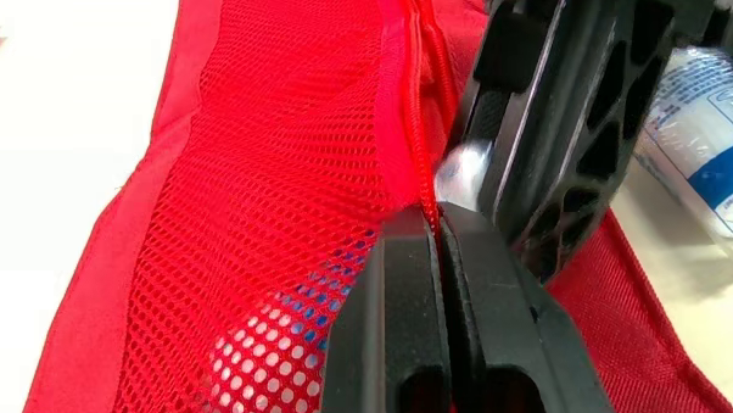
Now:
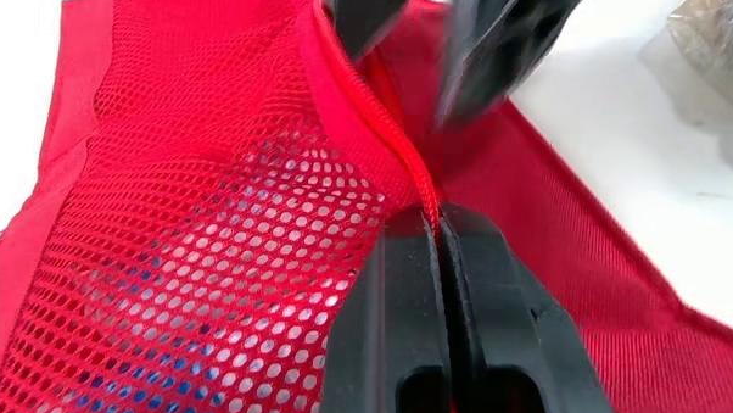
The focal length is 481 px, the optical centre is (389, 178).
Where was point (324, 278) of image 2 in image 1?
hidden
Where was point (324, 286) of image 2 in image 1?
hidden
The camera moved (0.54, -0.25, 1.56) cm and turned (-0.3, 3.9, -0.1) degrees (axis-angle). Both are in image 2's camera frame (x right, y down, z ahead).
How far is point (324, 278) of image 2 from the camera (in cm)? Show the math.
Match in image 1: hidden, so can't triangulate
Depth ≈ 10.3 cm
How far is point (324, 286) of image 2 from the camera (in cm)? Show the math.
Match in image 1: hidden, so can't triangulate
Depth ≈ 10.1 cm
